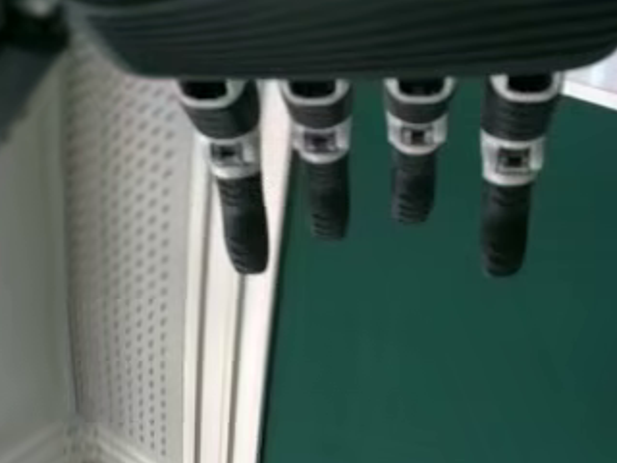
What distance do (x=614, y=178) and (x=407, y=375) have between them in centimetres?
30.9

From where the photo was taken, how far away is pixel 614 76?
55.2cm

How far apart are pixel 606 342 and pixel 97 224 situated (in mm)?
686

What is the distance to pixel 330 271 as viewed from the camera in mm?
777

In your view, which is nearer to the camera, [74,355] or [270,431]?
[270,431]

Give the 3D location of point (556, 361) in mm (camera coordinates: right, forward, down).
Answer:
(232, 650, 122)

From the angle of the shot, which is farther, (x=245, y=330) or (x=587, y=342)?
(x=245, y=330)

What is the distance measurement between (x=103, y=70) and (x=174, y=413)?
1.595ft

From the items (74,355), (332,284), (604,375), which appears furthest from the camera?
(74,355)

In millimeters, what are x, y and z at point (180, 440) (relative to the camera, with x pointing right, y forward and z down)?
(-190, 1029, 304)

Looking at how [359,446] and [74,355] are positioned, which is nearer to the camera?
[359,446]

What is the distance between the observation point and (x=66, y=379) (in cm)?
114.8

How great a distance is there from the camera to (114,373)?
1.080 m

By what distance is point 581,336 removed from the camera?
630 millimetres

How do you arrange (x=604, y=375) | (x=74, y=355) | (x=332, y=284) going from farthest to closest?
1. (x=74, y=355)
2. (x=332, y=284)
3. (x=604, y=375)

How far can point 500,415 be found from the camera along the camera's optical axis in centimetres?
70.4

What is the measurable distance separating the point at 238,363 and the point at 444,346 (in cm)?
29.7

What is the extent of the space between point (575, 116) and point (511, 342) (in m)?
0.225

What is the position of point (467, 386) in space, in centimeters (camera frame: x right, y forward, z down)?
(16.1, 71.7, 15.8)

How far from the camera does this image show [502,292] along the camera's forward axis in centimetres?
66.6

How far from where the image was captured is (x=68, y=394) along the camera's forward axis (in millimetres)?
1166

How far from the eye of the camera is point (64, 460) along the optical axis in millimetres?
1202

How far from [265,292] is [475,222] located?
0.283m
